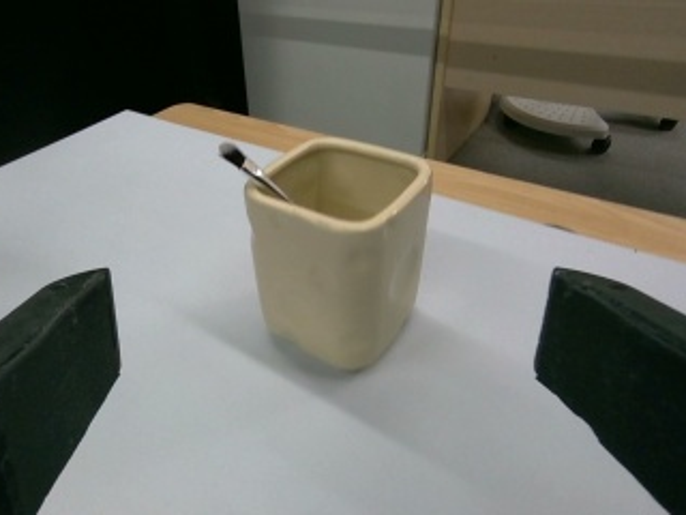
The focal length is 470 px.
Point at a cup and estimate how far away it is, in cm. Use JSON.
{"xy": [344, 252], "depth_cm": 21.3}
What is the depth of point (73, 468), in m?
0.242
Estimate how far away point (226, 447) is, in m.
0.245
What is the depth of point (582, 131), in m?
1.631
